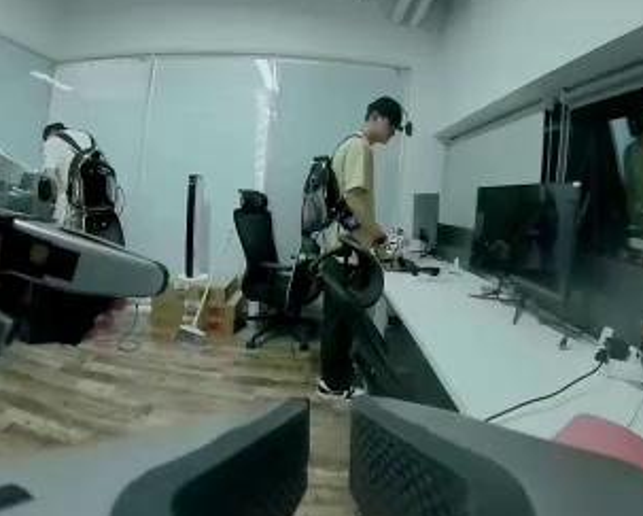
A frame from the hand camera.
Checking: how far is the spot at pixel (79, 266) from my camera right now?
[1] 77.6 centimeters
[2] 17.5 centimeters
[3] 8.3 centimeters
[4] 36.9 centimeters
2
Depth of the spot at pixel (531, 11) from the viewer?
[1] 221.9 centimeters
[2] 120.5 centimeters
2
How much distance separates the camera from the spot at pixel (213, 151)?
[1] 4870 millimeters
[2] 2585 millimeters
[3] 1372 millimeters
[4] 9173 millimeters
2
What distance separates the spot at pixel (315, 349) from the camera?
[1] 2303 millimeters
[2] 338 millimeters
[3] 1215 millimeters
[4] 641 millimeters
1
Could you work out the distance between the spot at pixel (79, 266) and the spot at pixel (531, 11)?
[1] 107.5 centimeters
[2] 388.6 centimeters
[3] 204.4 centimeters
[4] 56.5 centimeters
3
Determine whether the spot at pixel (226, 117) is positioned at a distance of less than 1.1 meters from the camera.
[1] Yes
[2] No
2
